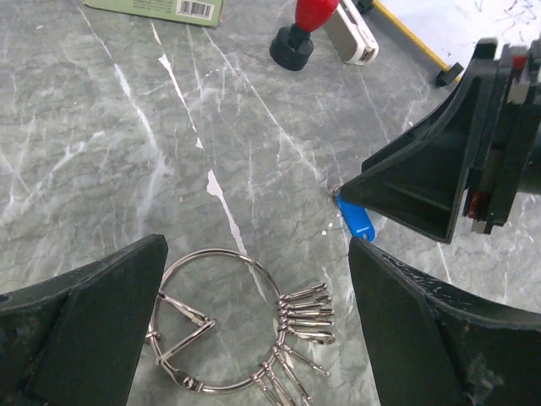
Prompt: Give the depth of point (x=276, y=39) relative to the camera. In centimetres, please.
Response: 32.4 centimetres

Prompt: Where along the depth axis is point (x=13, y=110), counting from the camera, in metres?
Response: 0.205 metres

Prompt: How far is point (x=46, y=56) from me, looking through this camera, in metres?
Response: 0.231 metres

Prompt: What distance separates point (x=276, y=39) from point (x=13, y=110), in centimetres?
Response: 23.0 centimetres

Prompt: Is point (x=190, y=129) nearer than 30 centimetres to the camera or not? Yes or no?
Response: yes

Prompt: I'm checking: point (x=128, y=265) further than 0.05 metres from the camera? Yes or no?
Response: yes

